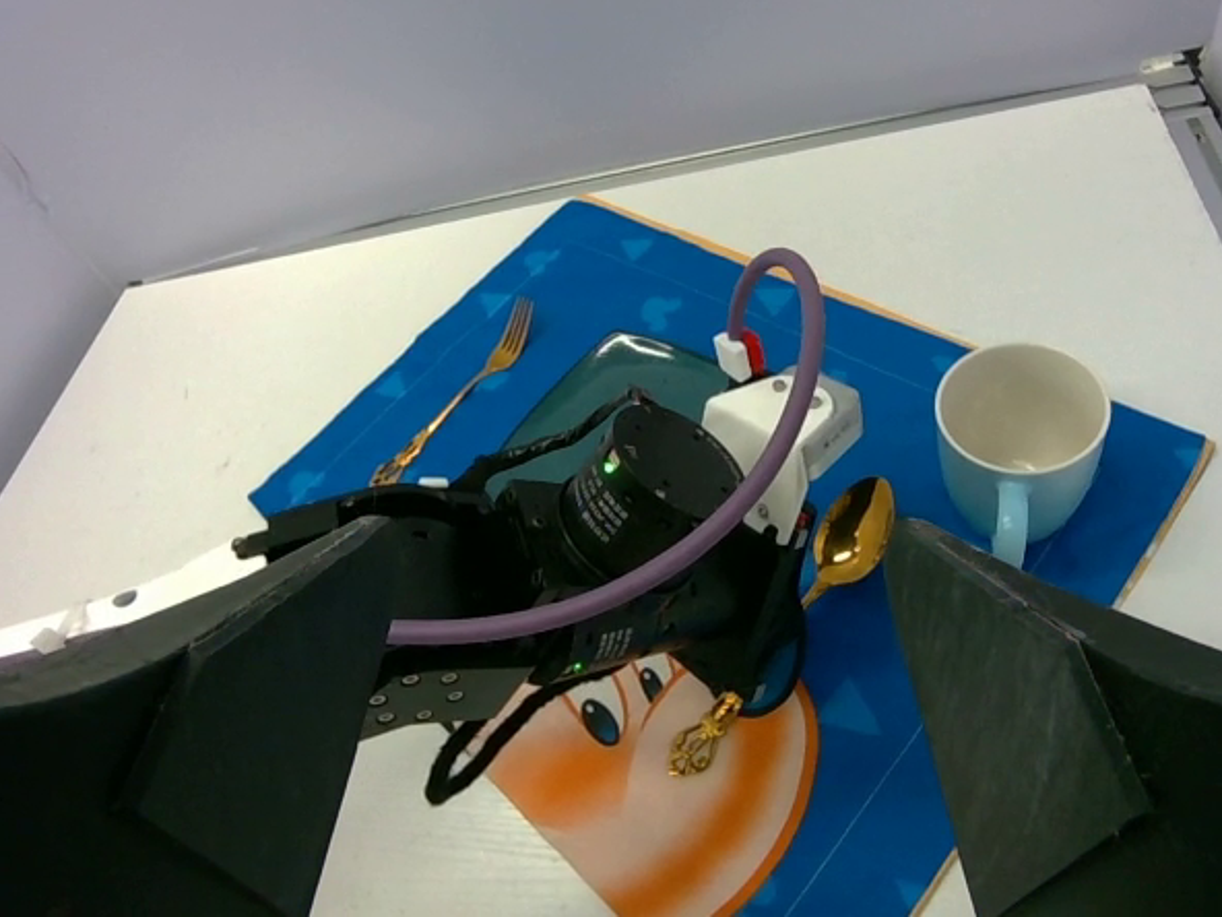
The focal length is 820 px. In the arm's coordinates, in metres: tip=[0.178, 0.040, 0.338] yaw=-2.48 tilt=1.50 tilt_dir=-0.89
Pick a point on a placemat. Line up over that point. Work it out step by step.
Placemat: at (847, 783)
Where the gripper would land: (846, 843)
Offset right in the picture: about 0.004 m
Offset up in the picture: about 0.028 m
Picture right, in the arm's axes = (cos(yaw), sin(yaw)) = (cos(-2.48), sin(-2.48)) = (-0.789, -0.614)
Picture up, in the arm's axes = (-sin(yaw), cos(yaw)) = (0.614, -0.789)
Move = offset right * picture right + offset up * picture up = 0.004 * (-0.789, -0.614) + 0.028 * (0.614, -0.789) = (0.014, -0.025) m
Goal = tip + move = (0.178, 0.040) + (0.014, -0.025) = (0.192, 0.015) m
Length of the move = sqrt(0.014^2 + (-0.025)^2) = 0.029 m
Lined up to begin with (within 0.02 m)? 0.029 >= 0.02, so no
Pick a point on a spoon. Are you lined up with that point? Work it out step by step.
Spoon: at (853, 535)
Where the gripper would land: (846, 843)
Offset right in the picture: about 0.030 m
Offset up in the picture: about 0.145 m
Picture right, in the arm's axes = (cos(yaw), sin(yaw)) = (cos(-2.48), sin(-2.48)) = (-0.789, -0.614)
Picture up, in the arm's axes = (-sin(yaw), cos(yaw)) = (0.614, -0.789)
Move = offset right * picture right + offset up * picture up = 0.030 * (-0.789, -0.614) + 0.145 * (0.614, -0.789) = (0.065, -0.133) m
Goal = tip + move = (0.178, 0.040) + (0.065, -0.133) = (0.243, -0.093) m
Length of the move = sqrt(0.065^2 + (-0.133)^2) = 0.148 m
Lined up (within 0.02 m)? 0.148 >= 0.02, so no
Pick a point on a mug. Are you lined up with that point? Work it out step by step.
Mug: at (1022, 409)
Where the gripper would land: (846, 843)
Offset right in the picture: about 0.133 m
Offset up in the picture: about 0.205 m
Picture right, in the arm's axes = (cos(yaw), sin(yaw)) = (cos(-2.48), sin(-2.48)) = (-0.789, -0.614)
Picture up, in the arm's axes = (-sin(yaw), cos(yaw)) = (0.614, -0.789)
Move = offset right * picture right + offset up * picture up = 0.133 * (-0.789, -0.614) + 0.205 * (0.614, -0.789) = (0.021, -0.243) m
Goal = tip + move = (0.178, 0.040) + (0.021, -0.243) = (0.199, -0.203) m
Length of the move = sqrt(0.021^2 + (-0.243)^2) = 0.244 m
Lined up (within 0.02 m)? 0.244 >= 0.02, so no
